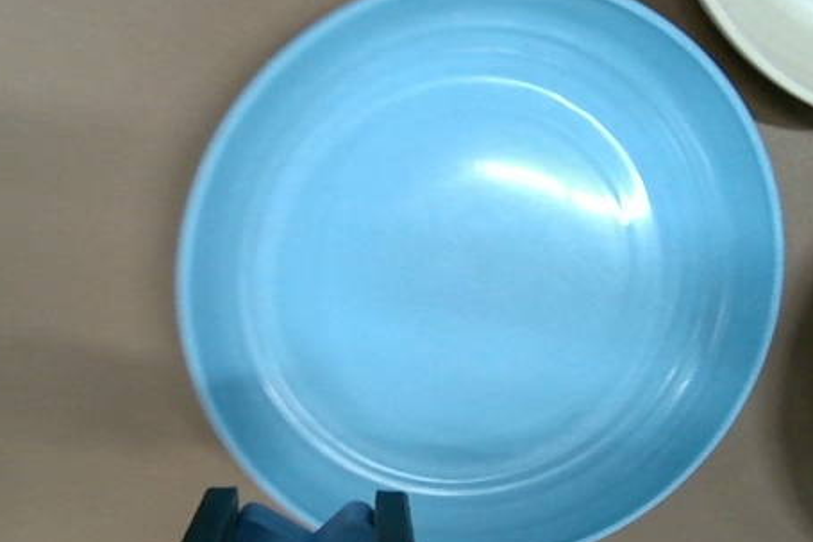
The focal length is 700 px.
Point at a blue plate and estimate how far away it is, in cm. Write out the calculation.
Pixel: (479, 281)
Endpoints: (198, 175), (768, 347)
Apparent size = sqrt((768 - 198)^2 + (347 - 175)^2) = 595 px
Real size: about 19.5 cm
Distance = focal length * real size / apparent size = 700 * 19.5 / 595 = 22.9 cm
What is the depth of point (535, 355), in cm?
24.9
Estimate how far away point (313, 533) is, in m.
0.15
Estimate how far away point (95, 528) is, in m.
0.26
